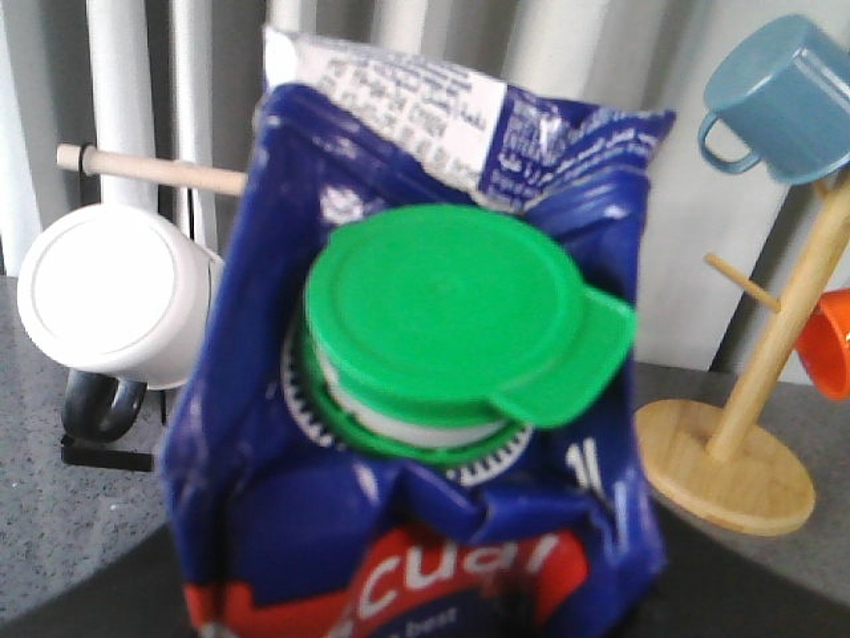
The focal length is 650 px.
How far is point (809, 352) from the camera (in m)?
0.461
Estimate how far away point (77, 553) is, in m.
0.350
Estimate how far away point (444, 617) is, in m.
0.071
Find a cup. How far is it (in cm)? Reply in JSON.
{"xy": [821, 342], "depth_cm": 45.2}
